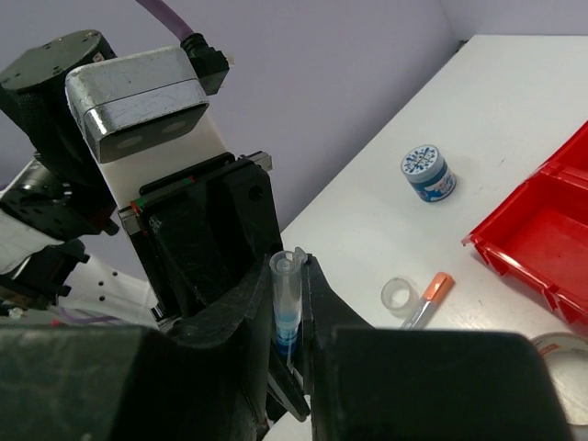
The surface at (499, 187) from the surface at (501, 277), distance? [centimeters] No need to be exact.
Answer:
15 cm
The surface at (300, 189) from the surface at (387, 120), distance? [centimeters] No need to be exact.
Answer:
26 cm
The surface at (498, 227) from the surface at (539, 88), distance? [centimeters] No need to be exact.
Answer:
29 cm
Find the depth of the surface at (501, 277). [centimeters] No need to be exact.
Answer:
45 cm
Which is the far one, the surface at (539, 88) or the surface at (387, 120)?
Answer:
The surface at (387, 120)
